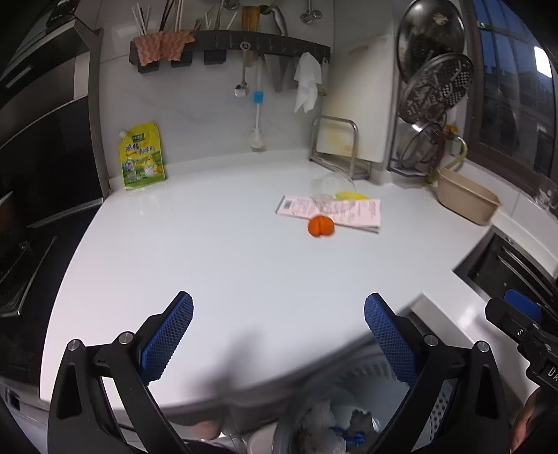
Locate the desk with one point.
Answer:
(209, 262)

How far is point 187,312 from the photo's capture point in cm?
10.2

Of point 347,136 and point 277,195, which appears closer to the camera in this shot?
point 277,195

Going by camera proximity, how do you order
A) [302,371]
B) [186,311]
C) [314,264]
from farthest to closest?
[314,264]
[302,371]
[186,311]

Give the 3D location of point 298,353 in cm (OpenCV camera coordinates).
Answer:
(1.7, 10.7, 16.9)

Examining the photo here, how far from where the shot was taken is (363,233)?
1.116 ft

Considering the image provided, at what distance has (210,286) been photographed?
232 millimetres

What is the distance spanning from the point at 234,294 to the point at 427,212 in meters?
0.477

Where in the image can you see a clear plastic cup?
(331, 185)

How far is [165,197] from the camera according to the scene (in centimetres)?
43.9

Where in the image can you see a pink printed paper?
(331,211)

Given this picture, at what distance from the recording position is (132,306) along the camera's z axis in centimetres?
19.1

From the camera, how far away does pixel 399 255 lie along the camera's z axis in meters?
0.291

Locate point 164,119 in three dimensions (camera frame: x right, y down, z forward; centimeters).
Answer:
(-32.1, -31.8, 47.1)

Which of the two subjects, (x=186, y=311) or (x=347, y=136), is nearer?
(x=186, y=311)

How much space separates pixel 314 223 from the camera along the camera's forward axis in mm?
321

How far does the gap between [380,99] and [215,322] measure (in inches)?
22.77

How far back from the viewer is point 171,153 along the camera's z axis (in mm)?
531

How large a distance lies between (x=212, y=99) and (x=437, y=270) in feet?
2.167

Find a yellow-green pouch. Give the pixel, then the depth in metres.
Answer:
[142, 157], 0.475 metres

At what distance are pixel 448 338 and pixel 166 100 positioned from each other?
77.2 cm

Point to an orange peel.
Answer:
[321,226]
